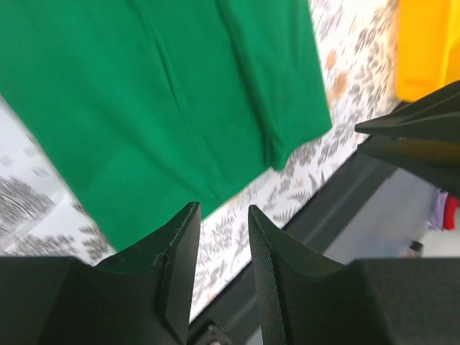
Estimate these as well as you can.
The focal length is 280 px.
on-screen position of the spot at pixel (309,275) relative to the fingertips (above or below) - Below
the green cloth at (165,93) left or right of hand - Left
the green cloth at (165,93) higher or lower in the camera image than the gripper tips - Higher
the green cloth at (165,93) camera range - 20.7cm
